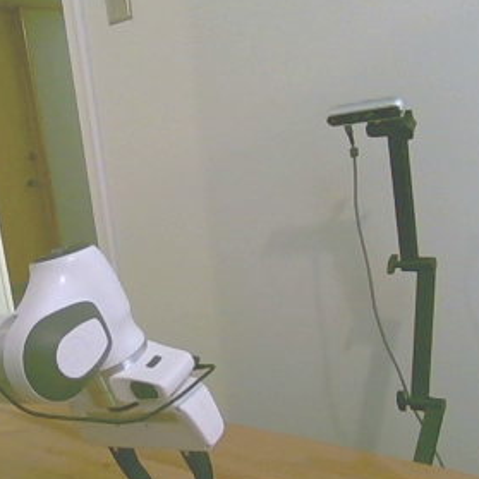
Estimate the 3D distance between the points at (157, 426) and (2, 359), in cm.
20.3
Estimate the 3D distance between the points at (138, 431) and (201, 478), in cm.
9.0
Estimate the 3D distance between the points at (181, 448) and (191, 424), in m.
0.060
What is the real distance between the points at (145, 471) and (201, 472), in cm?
9.7
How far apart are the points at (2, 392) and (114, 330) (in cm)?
13.2
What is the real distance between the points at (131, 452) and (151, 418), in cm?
9.4
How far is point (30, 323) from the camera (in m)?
0.646
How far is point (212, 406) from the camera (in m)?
0.735
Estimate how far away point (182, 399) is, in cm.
71.2
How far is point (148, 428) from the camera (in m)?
0.768
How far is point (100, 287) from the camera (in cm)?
70.2
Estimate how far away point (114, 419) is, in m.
0.795
